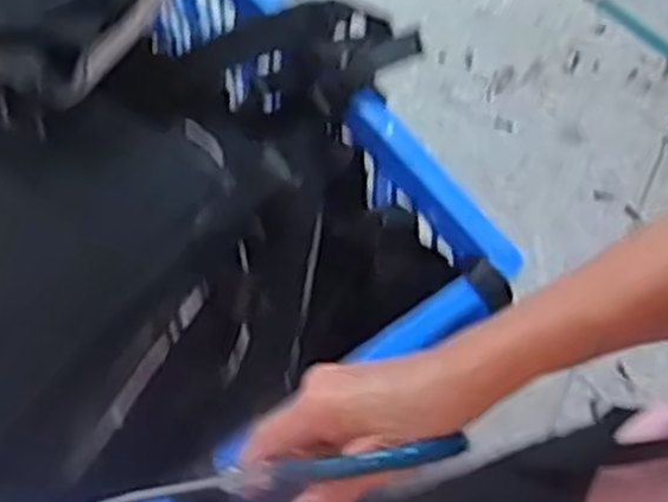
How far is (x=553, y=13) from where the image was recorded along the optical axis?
1.441 meters

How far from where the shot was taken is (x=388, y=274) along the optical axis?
89.5cm

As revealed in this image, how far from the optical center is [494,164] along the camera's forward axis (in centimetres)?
131.7

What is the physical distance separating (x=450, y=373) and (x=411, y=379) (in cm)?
2.0

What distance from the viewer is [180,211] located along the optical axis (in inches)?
31.63

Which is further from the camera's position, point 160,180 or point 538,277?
point 538,277

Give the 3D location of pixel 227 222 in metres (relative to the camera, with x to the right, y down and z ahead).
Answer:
(-0.095, -0.025, 0.809)

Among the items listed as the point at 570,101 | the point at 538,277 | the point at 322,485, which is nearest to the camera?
the point at 322,485

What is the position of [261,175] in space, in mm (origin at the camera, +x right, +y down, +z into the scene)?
(-65, -68, 820)

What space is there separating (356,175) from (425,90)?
57.9cm

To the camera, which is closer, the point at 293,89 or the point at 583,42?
the point at 293,89

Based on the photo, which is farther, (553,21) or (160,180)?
(553,21)

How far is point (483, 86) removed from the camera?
55.31 inches

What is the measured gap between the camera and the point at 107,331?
767mm

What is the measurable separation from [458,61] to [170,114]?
686 millimetres

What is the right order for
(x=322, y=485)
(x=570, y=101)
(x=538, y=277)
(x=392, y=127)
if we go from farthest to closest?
1. (x=570, y=101)
2. (x=538, y=277)
3. (x=392, y=127)
4. (x=322, y=485)

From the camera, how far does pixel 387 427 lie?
43.8 centimetres

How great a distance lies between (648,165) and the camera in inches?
51.27

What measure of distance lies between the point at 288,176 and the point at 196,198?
0.086 m

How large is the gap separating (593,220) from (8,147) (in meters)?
0.797

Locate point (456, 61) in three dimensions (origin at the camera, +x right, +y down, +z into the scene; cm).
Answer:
(19.3, -29.9, 142.8)

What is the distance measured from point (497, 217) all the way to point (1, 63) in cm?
70.4

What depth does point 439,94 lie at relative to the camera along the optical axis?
140.5cm
